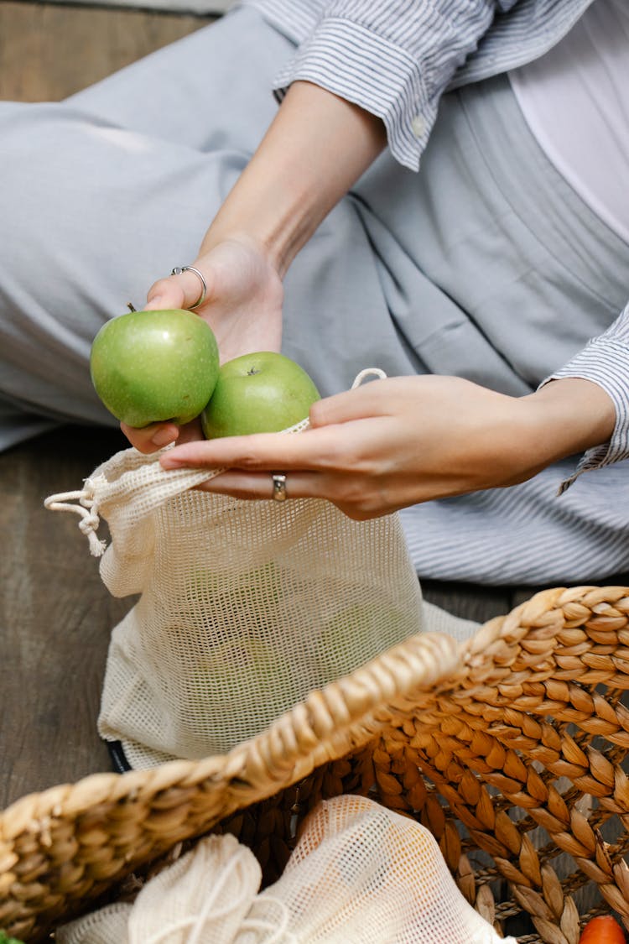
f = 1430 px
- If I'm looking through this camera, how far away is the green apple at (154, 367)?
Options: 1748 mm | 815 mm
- 815 mm
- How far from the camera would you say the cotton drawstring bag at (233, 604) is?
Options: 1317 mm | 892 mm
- 892 mm
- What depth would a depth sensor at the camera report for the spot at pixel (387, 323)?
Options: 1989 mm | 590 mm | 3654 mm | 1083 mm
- 1083 mm
